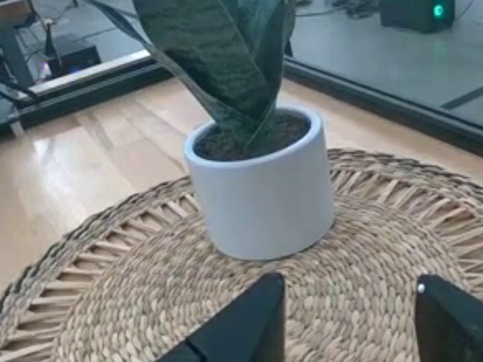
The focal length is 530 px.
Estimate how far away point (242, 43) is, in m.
0.285
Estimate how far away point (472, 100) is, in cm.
222.6
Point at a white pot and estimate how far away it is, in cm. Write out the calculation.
Location: (265, 195)
Edges: (199, 200), (329, 172)
Size in the image = sqrt((329 - 199)^2 + (200 - 172)^2) = 133 px
True size: about 9.0 cm
Depth = focal length * true size / size in the image = 530 * 9.0 / 133 = 35.9 cm
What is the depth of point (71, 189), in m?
0.519
